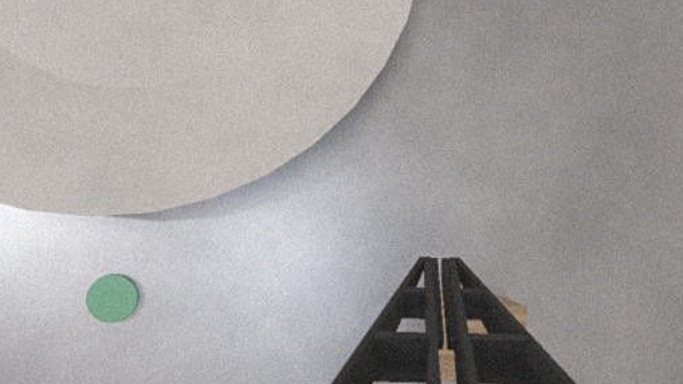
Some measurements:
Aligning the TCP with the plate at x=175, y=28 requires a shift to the left.
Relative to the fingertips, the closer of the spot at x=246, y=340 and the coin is the spot at x=246, y=340.
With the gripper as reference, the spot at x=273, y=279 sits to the left.
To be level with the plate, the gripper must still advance 109 millimetres.
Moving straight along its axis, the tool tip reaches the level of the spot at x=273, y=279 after 48 millimetres.
